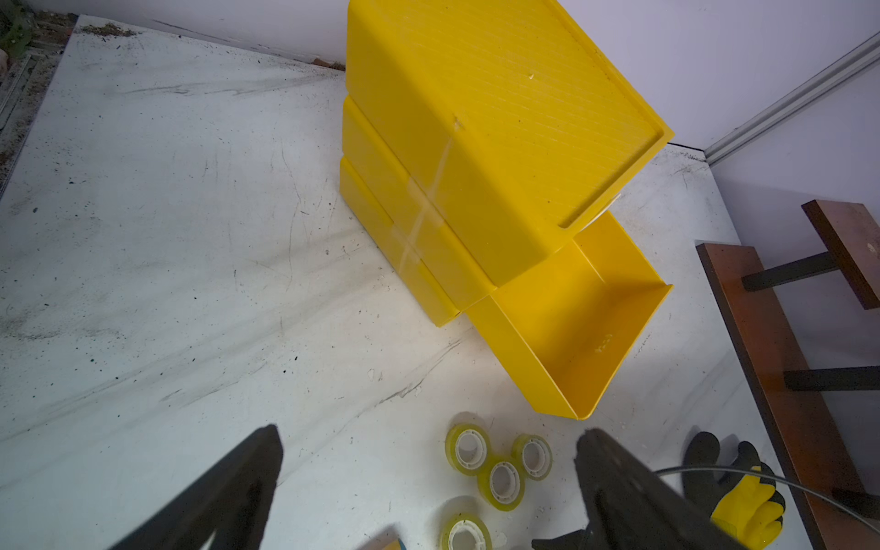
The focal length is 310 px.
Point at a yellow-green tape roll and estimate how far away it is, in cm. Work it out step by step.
Pixel: (469, 451)
Opposite edges: (445, 449), (490, 449)
Size in the image = 490 - 445 = 45 px
Real size: about 5.0 cm
Distance from the camera = focal length * real size / size in the image = 310 * 5.0 / 45 = 34.4 cm
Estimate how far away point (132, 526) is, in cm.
24.7
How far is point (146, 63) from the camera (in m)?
0.381
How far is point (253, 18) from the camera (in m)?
0.407
